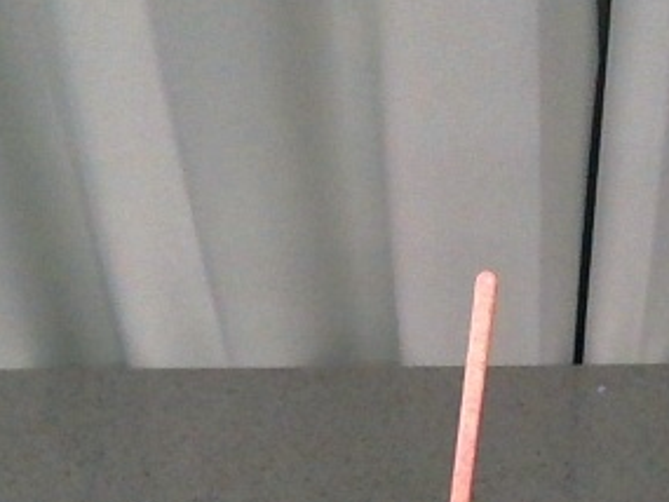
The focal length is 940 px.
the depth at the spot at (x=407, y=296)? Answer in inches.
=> 25.7 inches
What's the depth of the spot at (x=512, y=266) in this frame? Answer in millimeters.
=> 618 millimeters
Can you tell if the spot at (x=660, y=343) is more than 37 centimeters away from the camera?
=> yes
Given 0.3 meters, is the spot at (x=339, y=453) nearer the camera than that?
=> no
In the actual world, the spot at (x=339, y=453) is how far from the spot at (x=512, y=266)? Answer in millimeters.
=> 169 millimeters
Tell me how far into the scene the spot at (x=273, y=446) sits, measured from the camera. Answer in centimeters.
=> 59.1 centimeters
